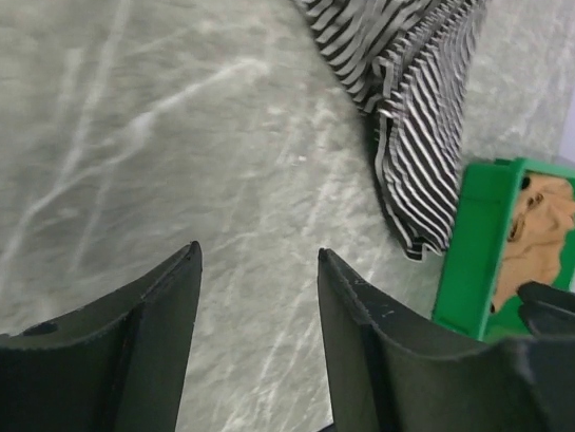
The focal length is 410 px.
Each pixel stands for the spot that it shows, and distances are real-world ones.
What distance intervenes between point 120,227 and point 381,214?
0.24 m

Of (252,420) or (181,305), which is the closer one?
(181,305)

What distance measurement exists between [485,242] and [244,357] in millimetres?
292

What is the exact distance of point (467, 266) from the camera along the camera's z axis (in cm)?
46.5

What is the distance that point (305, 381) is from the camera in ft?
1.19

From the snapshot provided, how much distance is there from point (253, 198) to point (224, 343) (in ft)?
0.34

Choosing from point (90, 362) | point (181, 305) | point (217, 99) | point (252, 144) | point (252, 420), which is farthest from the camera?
point (252, 420)

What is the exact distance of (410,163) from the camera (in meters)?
0.35

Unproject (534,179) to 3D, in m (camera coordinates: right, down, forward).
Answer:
(0.278, -0.042, 0.469)

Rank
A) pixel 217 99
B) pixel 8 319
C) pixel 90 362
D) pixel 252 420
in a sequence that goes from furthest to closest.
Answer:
pixel 252 420 → pixel 217 99 → pixel 8 319 → pixel 90 362

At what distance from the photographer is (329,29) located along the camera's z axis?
27.0 centimetres

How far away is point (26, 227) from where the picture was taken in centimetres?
18.8

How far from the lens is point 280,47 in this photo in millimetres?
260

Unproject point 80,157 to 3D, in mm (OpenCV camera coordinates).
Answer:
(-100, -28, 196)

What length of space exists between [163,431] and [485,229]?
1.388 ft

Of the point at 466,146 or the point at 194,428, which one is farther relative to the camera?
the point at 466,146

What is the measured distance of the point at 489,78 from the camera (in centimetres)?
46.2

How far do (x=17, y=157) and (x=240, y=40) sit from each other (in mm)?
135

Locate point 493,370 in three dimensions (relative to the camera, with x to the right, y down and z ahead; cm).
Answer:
(1.8, 1.4, 3.7)

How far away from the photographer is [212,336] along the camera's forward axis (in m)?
0.28

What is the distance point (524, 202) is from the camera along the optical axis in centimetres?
50.0

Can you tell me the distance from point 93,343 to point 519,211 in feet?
1.80
